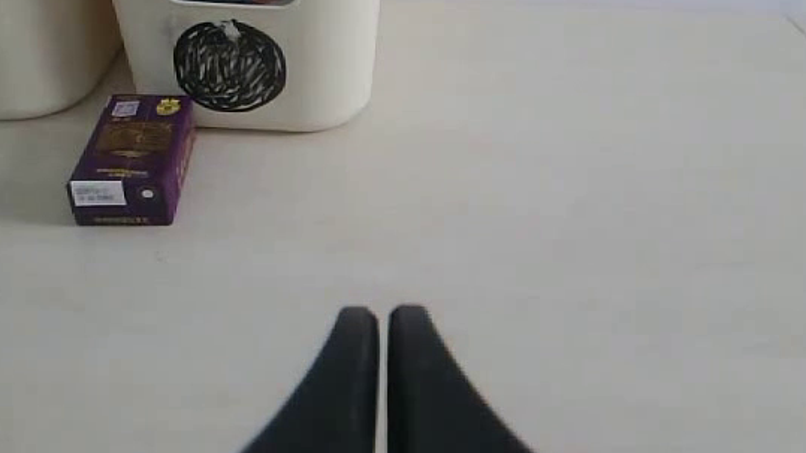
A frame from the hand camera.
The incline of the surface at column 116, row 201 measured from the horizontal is 90 deg.
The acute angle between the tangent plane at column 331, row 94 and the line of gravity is 5 deg.
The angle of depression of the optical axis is 41 deg.
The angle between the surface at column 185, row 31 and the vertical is 2 deg.
